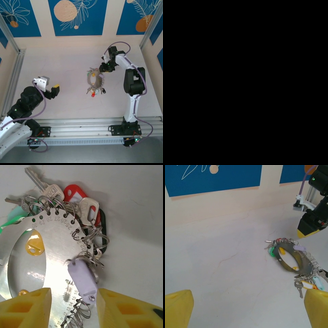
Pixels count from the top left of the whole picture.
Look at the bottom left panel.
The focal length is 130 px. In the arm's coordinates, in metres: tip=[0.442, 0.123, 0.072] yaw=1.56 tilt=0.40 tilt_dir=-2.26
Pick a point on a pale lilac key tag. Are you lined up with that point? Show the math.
Pale lilac key tag: at (83, 278)
Where the gripper would land: (87, 272)
Error right in the image ~ -0.004 m
Error up in the image ~ -0.008 m
Image right, in the arm's axes = (cos(yaw), sin(yaw)) = (cos(1.56), sin(1.56)) = (0.011, 1.000)
Image up, in the arm's axes = (-sin(yaw), cos(yaw)) = (-1.000, 0.011)
Move = error right * image right + error up * image up = -0.004 * (0.011, 1.000) + (-0.008) * (-1.000, 0.011) = (0.008, -0.004) m
Target = tip + move = (0.442, 0.123) + (0.008, -0.004) = (0.450, 0.119) m
Distance to move = sqrt(0.008**2 + (-0.004)**2) = 0.009 m
Lined up (within 0.02 m)? 0.009 < 0.02, so yes
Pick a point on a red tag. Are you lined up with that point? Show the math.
Red tag: at (73, 194)
Where the gripper would land: (87, 272)
Error right in the image ~ -0.018 m
Error up in the image ~ 0.075 m
Image right, in the arm's axes = (cos(yaw), sin(yaw)) = (cos(1.56), sin(1.56)) = (0.011, 1.000)
Image up, in the arm's axes = (-sin(yaw), cos(yaw)) = (-1.000, 0.011)
Move = error right * image right + error up * image up = -0.018 * (0.011, 1.000) + 0.075 * (-1.000, 0.011) = (-0.075, -0.017) m
Target = tip + move = (0.442, 0.123) + (-0.075, -0.017) = (0.367, 0.106) m
Distance to move = sqrt((-0.075)**2 + (-0.017)**2) = 0.077 m
Lined up (within 0.02 m)? 0.077 >= 0.02, so no
